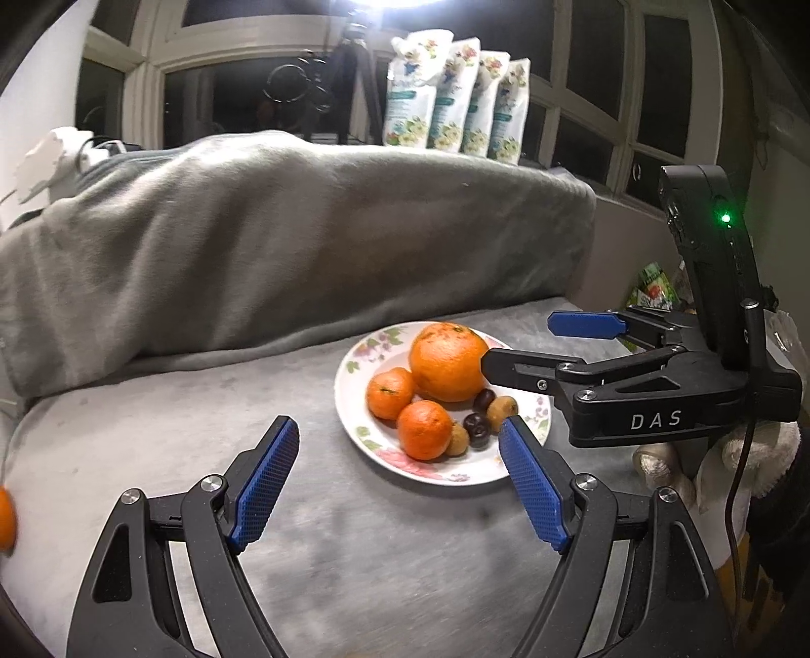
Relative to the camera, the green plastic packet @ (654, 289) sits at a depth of 0.563 meters.
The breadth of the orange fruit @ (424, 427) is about 0.037 meters.
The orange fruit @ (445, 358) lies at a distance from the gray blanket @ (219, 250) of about 0.216 meters.
